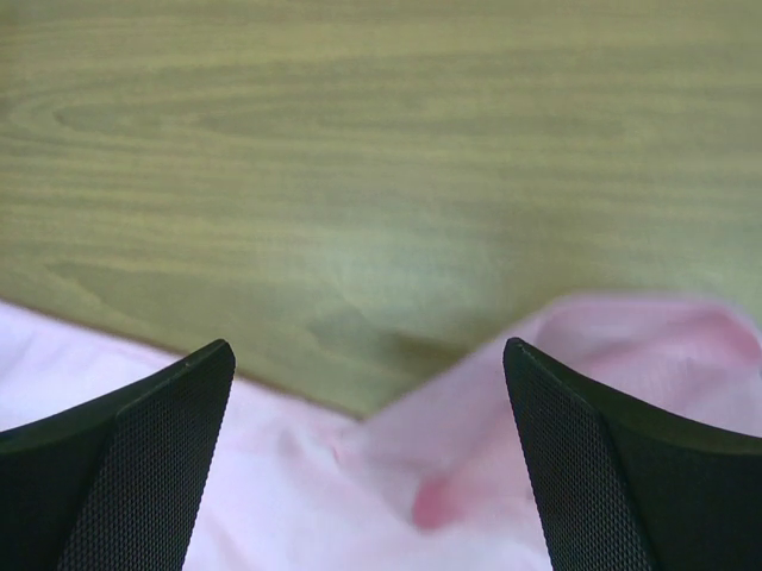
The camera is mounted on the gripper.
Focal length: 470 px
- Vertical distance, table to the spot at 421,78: 0.0 cm
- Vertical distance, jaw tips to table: 5.7 cm
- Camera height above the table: 19.4 cm
